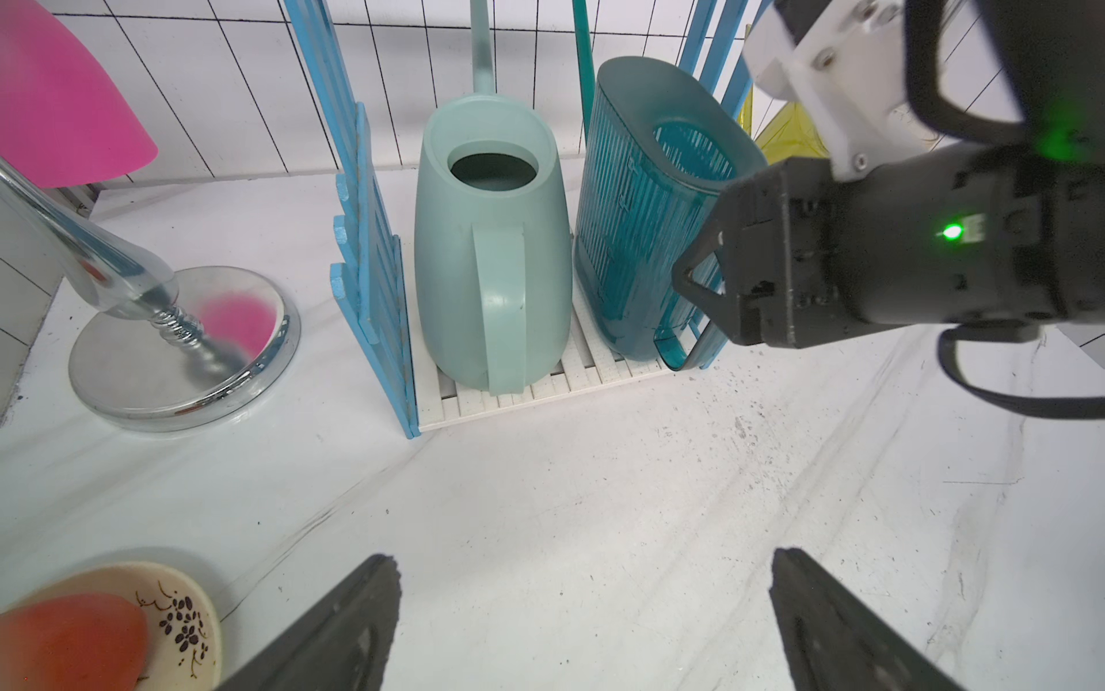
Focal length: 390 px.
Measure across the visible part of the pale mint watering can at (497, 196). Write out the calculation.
True size ≈ 9.0 cm
Opposite edges: (416, 200), (565, 194)
Size in the image = √((565 - 416)² + (200 - 194)²) = 149 px
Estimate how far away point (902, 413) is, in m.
0.405
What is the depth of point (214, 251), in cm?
38.3
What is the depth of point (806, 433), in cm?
37.4
